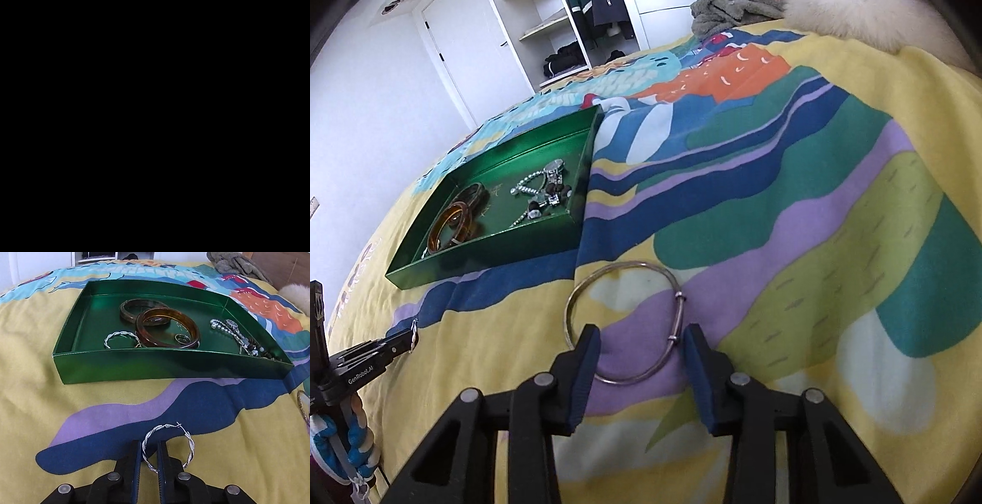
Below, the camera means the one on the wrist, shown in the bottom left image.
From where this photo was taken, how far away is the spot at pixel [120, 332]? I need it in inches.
around 7.1 in
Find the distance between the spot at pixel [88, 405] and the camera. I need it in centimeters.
around 11.7 cm
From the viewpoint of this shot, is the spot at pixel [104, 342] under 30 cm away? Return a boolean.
true
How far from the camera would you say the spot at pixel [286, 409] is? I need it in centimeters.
around 15.2 cm
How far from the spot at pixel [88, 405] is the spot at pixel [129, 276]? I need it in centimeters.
around 40.9 cm
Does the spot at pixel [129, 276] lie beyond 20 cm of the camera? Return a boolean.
true
